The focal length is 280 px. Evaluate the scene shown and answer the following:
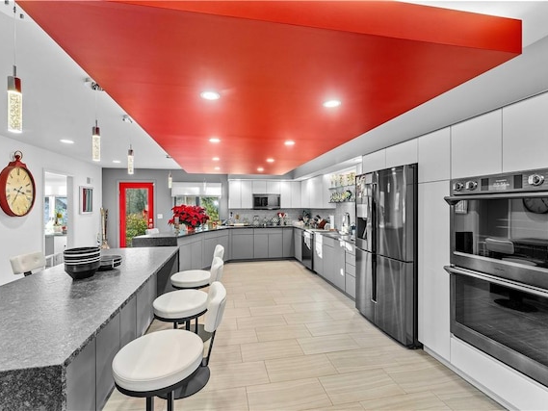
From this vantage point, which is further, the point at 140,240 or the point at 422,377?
the point at 140,240

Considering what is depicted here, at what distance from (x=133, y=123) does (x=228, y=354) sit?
298cm

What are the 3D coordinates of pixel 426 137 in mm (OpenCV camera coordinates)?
(1540, -696, 2853)

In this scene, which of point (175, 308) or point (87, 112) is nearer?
point (175, 308)

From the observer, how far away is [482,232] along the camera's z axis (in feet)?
7.30

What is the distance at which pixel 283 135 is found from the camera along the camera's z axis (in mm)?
3013

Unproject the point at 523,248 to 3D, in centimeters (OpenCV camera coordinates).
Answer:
(167, 29, 191)

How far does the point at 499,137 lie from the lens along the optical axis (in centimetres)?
212

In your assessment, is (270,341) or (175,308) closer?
(175,308)

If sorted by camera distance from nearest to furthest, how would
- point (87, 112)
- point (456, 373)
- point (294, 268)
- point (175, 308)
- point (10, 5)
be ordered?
point (10, 5)
point (175, 308)
point (456, 373)
point (87, 112)
point (294, 268)

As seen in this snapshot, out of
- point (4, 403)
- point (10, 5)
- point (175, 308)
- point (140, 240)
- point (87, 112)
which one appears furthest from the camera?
point (140, 240)

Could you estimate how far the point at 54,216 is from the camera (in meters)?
6.68

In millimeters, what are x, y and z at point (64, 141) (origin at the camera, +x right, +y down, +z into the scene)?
(-3417, -1049, 4346)

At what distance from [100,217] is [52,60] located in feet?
20.6

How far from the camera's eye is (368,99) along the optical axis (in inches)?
78.7

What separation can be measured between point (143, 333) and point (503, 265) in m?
3.40

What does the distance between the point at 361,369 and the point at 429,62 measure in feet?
8.15

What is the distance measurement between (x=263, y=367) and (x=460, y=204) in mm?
2267

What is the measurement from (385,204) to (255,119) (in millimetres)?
1802

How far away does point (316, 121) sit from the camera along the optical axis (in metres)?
2.54

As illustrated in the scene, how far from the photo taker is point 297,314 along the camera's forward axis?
378 centimetres

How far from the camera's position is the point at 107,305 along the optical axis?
142cm

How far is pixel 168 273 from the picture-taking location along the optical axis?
149 inches
